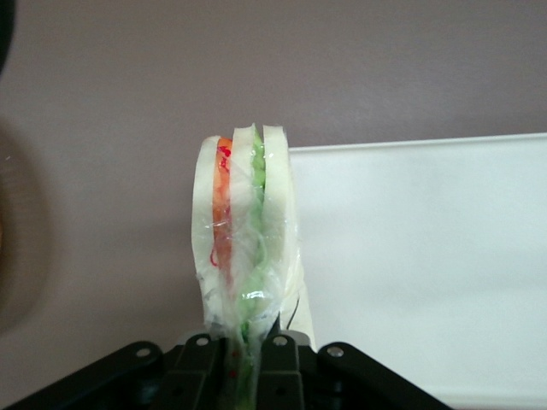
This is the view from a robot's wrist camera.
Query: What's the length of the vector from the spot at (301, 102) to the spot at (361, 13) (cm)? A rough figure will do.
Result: 10cm
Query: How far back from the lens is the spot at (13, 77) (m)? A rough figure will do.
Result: 0.35m
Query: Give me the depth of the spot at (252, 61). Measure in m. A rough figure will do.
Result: 0.32m
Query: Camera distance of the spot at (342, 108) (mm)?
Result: 316mm
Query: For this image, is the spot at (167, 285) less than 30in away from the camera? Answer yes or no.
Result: yes
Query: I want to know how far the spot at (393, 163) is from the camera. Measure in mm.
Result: 316mm
